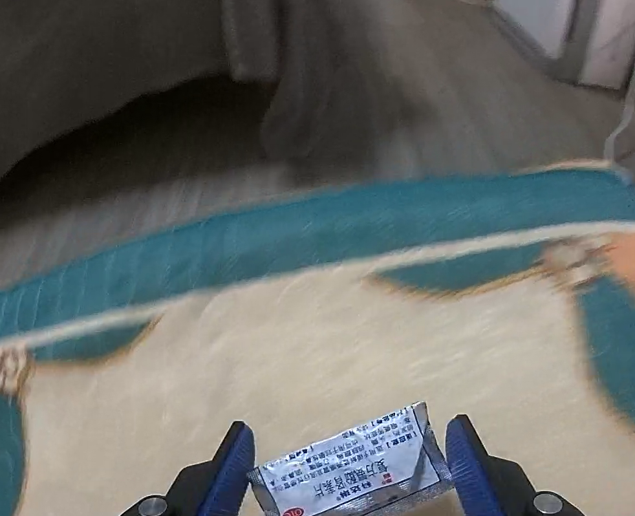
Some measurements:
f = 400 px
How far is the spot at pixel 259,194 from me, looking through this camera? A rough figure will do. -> Looks like 575 millimetres.
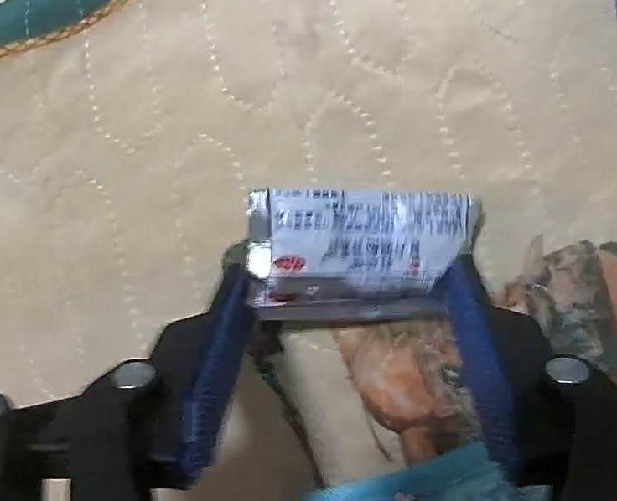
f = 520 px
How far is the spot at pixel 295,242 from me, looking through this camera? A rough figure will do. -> Looks like 117 millimetres.
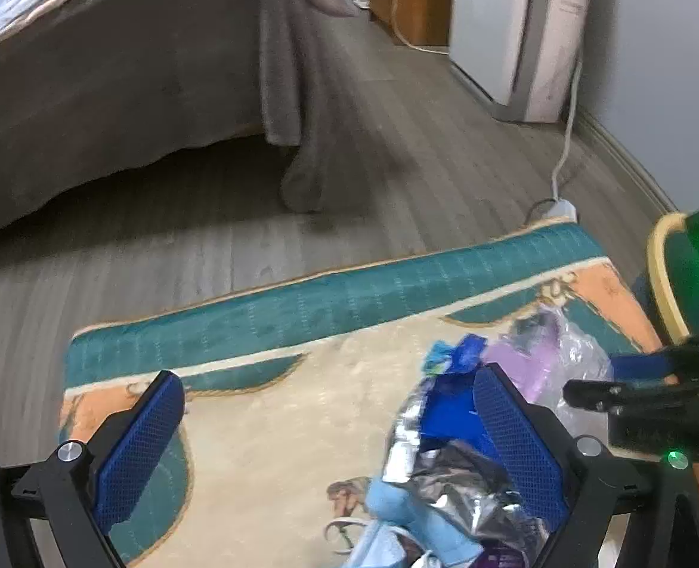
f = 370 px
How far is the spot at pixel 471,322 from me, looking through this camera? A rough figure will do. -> Looks like 268 millimetres.
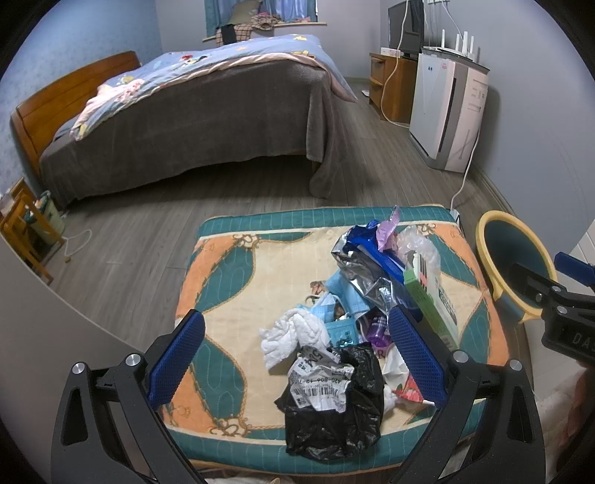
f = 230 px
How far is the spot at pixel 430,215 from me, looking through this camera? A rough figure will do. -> Looks like 395 millimetres.
